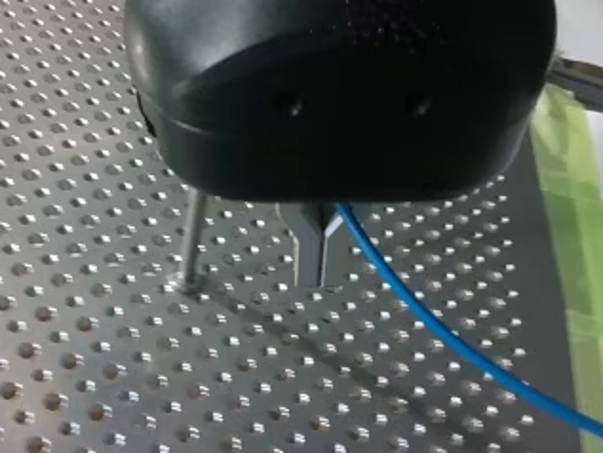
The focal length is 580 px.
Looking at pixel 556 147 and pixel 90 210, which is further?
pixel 556 147

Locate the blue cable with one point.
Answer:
(438, 332)

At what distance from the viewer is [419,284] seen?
13.60 inches

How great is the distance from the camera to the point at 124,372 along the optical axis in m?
0.269

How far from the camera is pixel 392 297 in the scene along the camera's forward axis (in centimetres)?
33.5

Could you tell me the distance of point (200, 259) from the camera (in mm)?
318

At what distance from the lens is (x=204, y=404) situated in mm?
270

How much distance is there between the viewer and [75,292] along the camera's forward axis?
11.34 inches

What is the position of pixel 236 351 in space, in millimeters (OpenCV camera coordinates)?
(-33, 63, 290)

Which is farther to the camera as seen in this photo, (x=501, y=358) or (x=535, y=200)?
(x=535, y=200)

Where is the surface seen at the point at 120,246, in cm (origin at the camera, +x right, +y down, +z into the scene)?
(-9.8, 1.1, 31.0)

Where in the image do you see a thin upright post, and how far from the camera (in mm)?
(191, 242), 277 mm

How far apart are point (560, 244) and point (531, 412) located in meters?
0.131

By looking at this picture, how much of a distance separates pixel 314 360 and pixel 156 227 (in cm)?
11.5

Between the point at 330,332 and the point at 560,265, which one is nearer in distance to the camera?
the point at 330,332

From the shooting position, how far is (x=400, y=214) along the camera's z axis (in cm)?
37.6

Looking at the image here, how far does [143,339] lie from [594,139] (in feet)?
1.261

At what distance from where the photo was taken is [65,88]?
369 millimetres

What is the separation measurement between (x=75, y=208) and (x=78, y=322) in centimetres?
7.1
